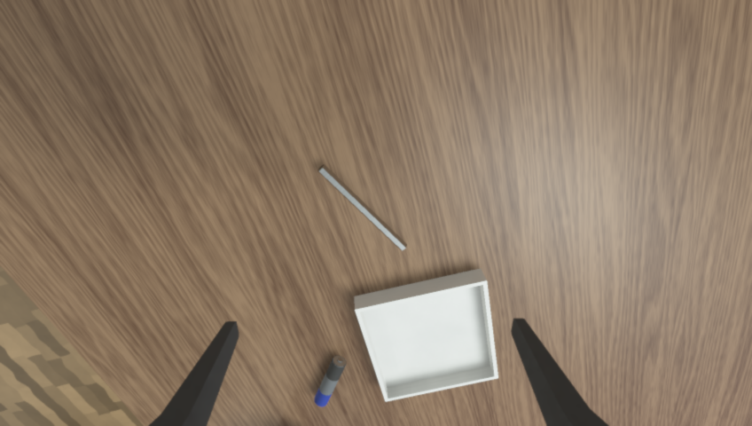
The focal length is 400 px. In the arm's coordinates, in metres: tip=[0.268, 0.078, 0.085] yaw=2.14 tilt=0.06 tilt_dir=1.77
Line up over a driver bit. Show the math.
Driver bit: pixel (361, 207)
Where the gripper would land: (365, 217)
Error right in the image: about -0.003 m
Error up in the image: about 0.009 m
Image right, in the arm's axes = (cos(yaw), sin(yaw)) = (cos(2.14), sin(2.14)) = (-0.539, 0.842)
Image up, in the arm's axes = (-sin(yaw), cos(yaw)) = (-0.842, -0.539)
Move = error right * image right + error up * image up = -0.003 * (-0.539, 0.842) + 0.009 * (-0.842, -0.539) = (-0.006, -0.007) m
New position = tip + move = (0.268, 0.078) + (-0.006, -0.007) = (0.262, 0.071) m
Distance to move = sqrt((-0.006)^2 + (-0.007)^2) = 0.009 m
Lined up before moving (within 0.02 m)? 0.009 < 0.02, so yes
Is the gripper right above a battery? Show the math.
Battery: pixel (330, 381)
Where the gripper would land: (365, 217)
Error right in the image: about -0.028 m
Error up in the image: about -0.126 m
Image right, in the arm's axes = (cos(yaw), sin(yaw)) = (cos(2.14), sin(2.14)) = (-0.539, 0.842)
Image up, in the arm's axes = (-sin(yaw), cos(yaw)) = (-0.842, -0.539)
Move = error right * image right + error up * image up = -0.028 * (-0.539, 0.842) + (-0.126) * (-0.842, -0.539) = (0.121, 0.044) m
New position = tip + move = (0.268, 0.078) + (0.121, 0.044) = (0.389, 0.122) m
Distance to move = sqrt(0.121^2 + 0.044^2) = 0.129 m
Lined up (within 0.02 m)? 0.129 >= 0.02, so no
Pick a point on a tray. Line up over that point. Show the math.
Tray: pixel (429, 335)
Where the gripper would land: (365, 217)
Error right in the image: about 0.043 m
Error up in the image: about -0.094 m
Image right, in the arm's axes = (cos(yaw), sin(yaw)) = (cos(2.14), sin(2.14)) = (-0.539, 0.842)
Image up, in the arm's axes = (-sin(yaw), cos(yaw)) = (-0.842, -0.539)
Move = error right * image right + error up * image up = 0.043 * (-0.539, 0.842) + (-0.094) * (-0.842, -0.539) = (0.056, 0.087) m
New position = tip + move = (0.268, 0.078) + (0.056, 0.087) = (0.324, 0.165) m
Distance to move = sqrt(0.056^2 + 0.087^2) = 0.103 m
Lined up before moving (within 0.02 m)? 0.103 >= 0.02, so no
